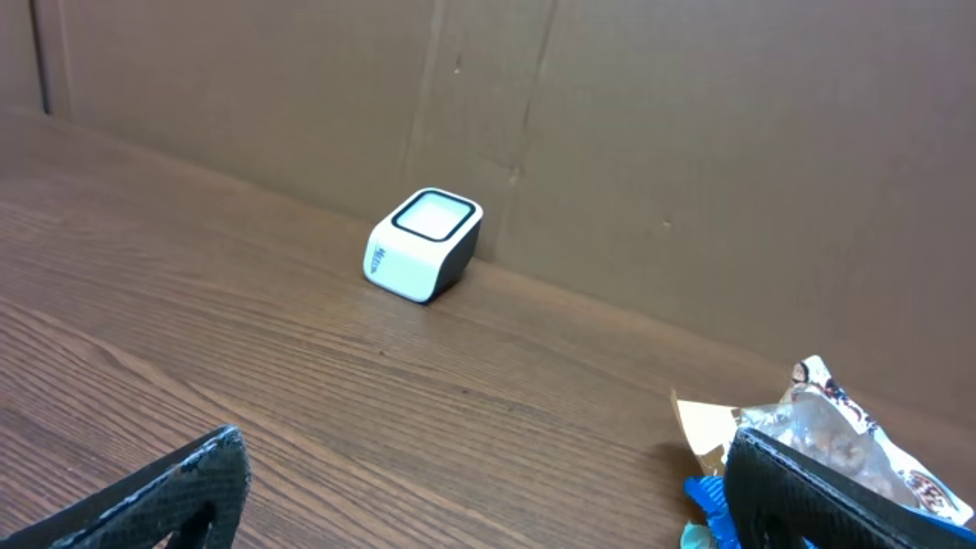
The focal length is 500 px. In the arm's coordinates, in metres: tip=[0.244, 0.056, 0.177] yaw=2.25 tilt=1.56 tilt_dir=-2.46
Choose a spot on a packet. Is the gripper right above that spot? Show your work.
Packet: at (818, 421)
Spot straight below the gripper: below the image
Error right in the image ≈ 0.284 m
Error up in the image ≈ 0.219 m
Image right, in the arm's axes = (cos(yaw), sin(yaw)) = (cos(2.25), sin(2.25)) = (-0.628, 0.778)
Image up, in the arm's axes = (-sin(yaw), cos(yaw)) = (-0.778, -0.628)
Move = error right · image right + error up · image up = 0.284 · (-0.628, 0.778) + 0.219 · (-0.778, -0.628) = (-0.349, 0.083) m
Target = tip + move = (0.244, 0.056) + (-0.349, 0.083) = (-0.105, 0.139) m
Length of the move = √((-0.349)² + 0.083²) = 0.359 m
Lined up (within 0.02 m)? 0.359 ≥ 0.02, so no
